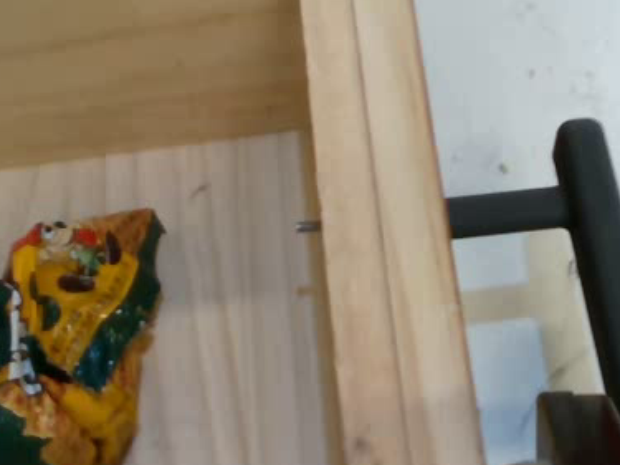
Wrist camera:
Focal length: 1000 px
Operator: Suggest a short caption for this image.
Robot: Snack packet in an open wooden drawer
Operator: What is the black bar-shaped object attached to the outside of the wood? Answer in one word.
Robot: Handle
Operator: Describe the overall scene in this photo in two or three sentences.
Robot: The view looks down into an open, pale wooden drawer or box with a colourful, crumpled packet lying inside at the left. A black bar-shaped handle is attached to the outside of the wooden wall on the right, with a metal screw tip poking through on the inside. Beyond it is a whitish, slightly marked surface.
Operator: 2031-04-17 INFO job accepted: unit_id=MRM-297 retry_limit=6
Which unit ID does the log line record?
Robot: MRM-297
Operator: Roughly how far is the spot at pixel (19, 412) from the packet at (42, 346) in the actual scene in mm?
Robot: 23
